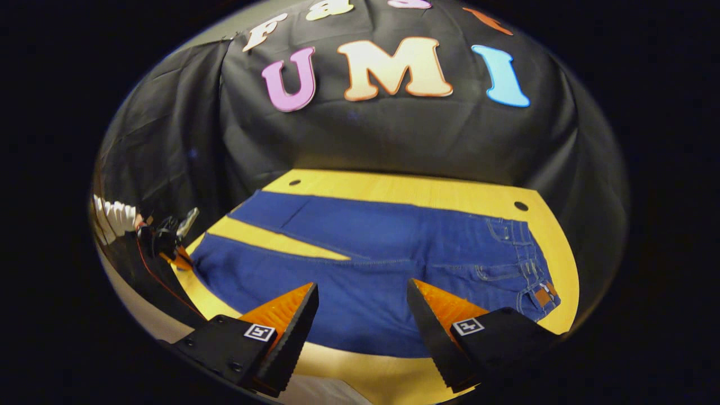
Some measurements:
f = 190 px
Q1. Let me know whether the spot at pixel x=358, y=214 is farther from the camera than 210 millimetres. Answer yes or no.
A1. yes

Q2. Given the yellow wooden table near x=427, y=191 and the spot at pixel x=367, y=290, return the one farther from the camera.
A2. the yellow wooden table near x=427, y=191

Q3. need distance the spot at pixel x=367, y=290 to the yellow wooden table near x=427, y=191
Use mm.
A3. 361 millimetres

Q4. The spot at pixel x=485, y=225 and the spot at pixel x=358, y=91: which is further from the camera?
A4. the spot at pixel x=358, y=91

